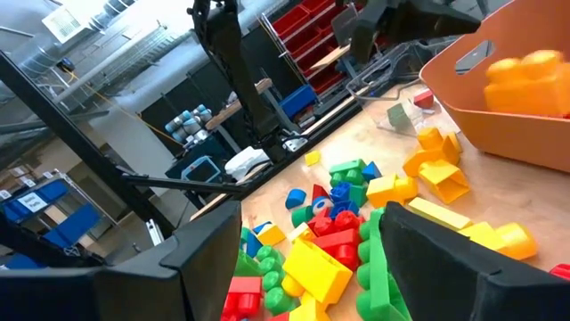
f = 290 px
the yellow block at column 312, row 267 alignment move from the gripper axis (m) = 0.016 to the right; 0.157 down
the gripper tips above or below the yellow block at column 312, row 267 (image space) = above
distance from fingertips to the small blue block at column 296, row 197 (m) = 0.438
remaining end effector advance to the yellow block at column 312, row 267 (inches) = 6.0
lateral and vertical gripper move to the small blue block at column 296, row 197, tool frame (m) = 0.006 to the right; 0.198 down
